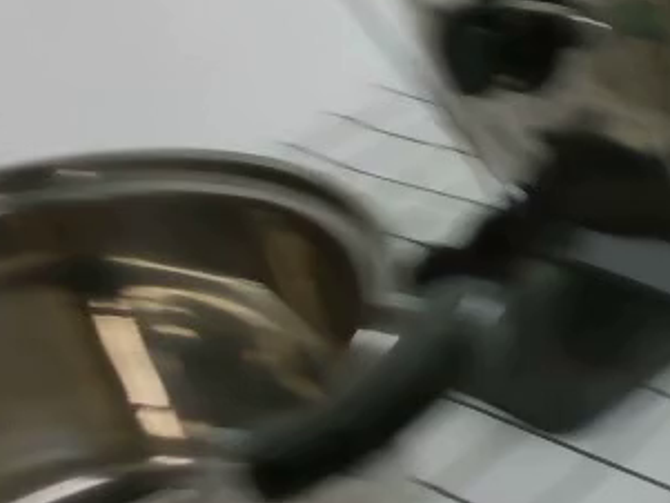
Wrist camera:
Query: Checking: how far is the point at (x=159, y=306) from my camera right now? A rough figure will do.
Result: Estimated at 49 cm.
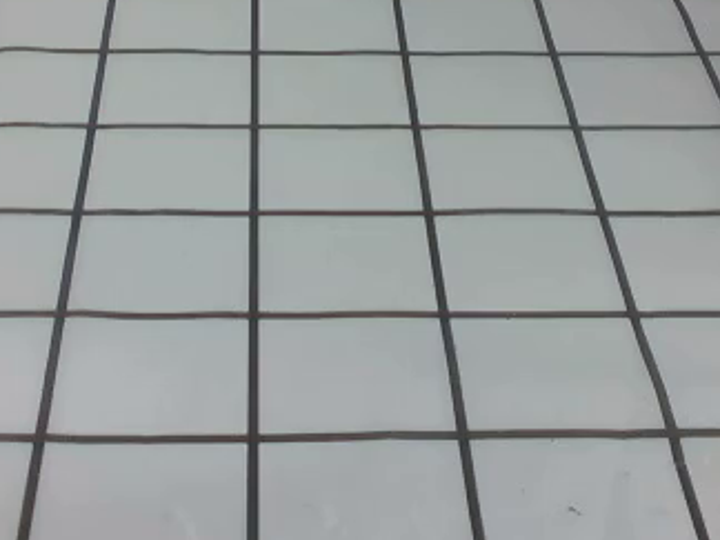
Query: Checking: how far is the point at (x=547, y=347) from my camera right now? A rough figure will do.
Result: Estimated at 34 cm.
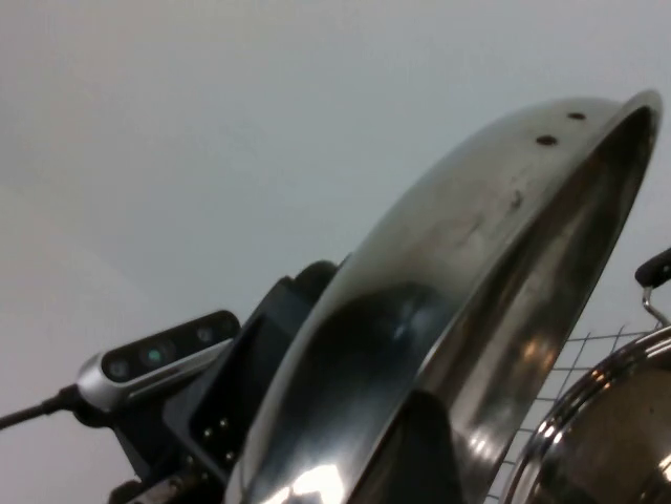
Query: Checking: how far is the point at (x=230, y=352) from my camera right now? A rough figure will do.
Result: Estimated at 20 cm.
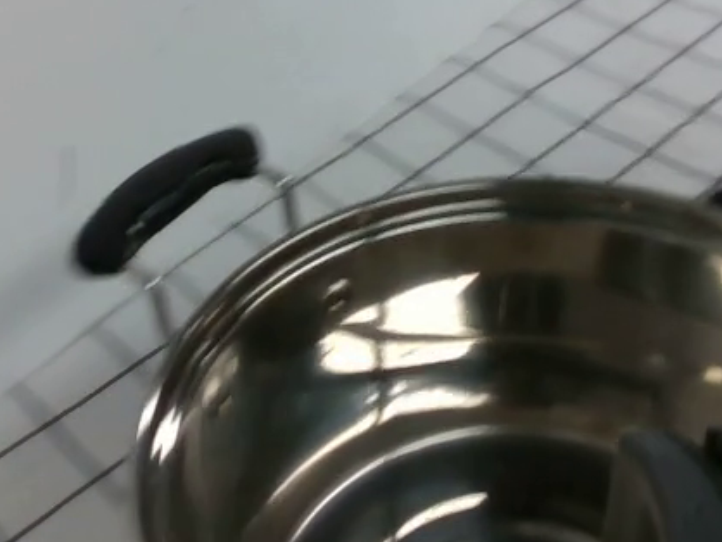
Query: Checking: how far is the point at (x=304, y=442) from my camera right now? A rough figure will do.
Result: Estimated at 40 cm.
